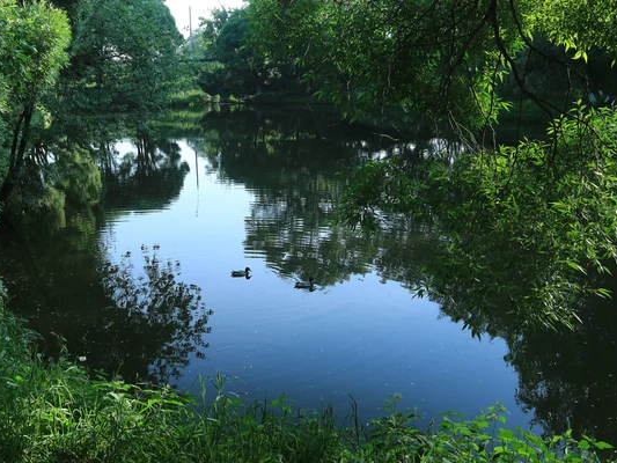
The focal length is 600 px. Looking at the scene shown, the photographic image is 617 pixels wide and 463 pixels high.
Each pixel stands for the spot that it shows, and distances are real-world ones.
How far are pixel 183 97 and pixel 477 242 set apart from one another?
67.8m

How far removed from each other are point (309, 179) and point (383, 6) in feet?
60.5

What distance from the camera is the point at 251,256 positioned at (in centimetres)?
1556

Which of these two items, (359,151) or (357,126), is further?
(357,126)

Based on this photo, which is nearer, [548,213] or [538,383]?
[548,213]

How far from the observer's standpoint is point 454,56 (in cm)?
627

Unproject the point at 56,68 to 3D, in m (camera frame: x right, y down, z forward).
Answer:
(-6.06, -3.91, 14.50)

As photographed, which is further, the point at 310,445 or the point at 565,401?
the point at 565,401

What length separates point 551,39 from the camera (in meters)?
6.51

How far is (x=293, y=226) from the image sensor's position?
18220 millimetres

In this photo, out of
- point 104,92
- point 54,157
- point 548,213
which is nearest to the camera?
point 548,213

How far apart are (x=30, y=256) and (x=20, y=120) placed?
4.42 meters

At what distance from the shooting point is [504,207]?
6012 mm

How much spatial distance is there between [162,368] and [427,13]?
21.8ft

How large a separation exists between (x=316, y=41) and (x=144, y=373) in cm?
574

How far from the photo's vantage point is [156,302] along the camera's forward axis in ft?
40.5

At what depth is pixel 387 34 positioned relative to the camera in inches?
266

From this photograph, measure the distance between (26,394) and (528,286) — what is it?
15.0ft

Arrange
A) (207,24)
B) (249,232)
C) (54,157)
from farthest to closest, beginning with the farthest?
(207,24) → (54,157) → (249,232)

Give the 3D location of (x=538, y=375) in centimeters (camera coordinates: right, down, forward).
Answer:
(367, 230, 943)

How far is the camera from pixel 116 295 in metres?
12.6

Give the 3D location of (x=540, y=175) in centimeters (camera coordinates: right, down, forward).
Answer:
(227, -55, 580)

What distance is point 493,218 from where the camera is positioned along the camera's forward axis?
603 cm
